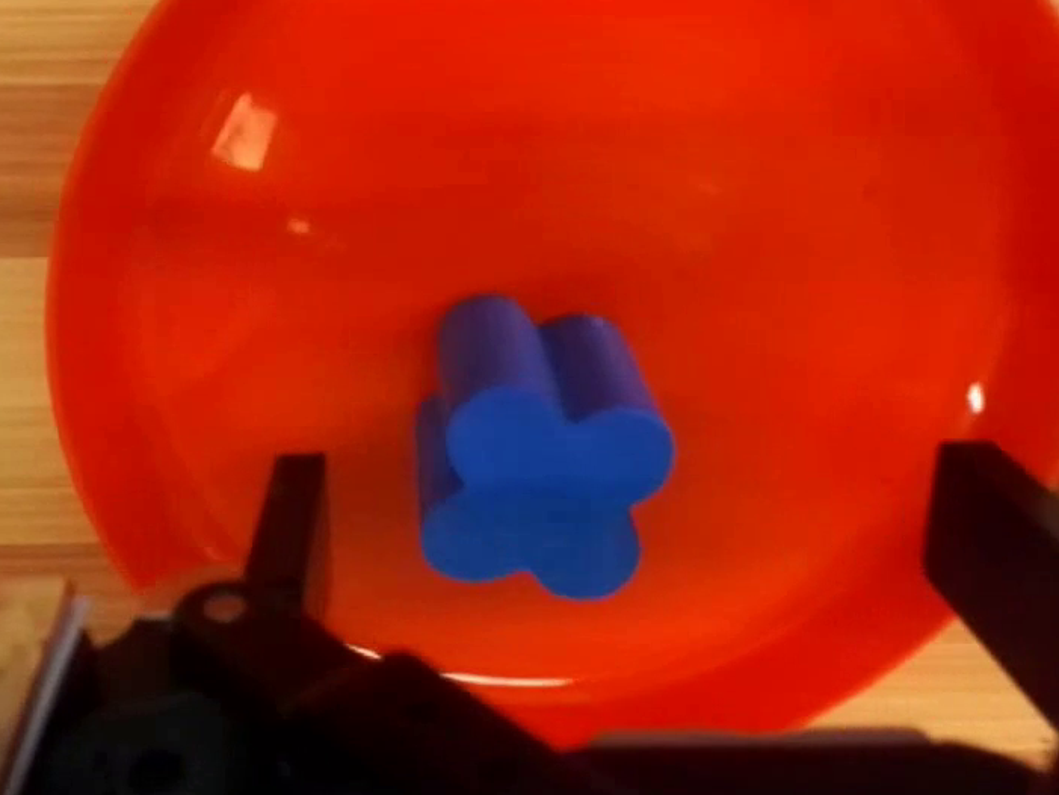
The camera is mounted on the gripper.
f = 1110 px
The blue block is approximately 49 millimetres in width.
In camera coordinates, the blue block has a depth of 195 millimetres.
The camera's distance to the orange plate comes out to 210 millimetres.
